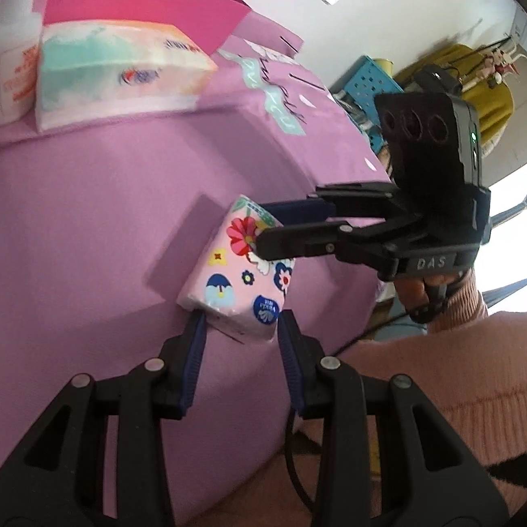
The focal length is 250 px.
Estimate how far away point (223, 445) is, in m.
0.11
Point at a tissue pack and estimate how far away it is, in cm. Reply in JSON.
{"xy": [99, 68], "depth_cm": 8.8}
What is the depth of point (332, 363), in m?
0.07
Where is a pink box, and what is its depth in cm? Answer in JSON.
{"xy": [241, 291], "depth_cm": 12.1}
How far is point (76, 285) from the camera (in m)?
0.10
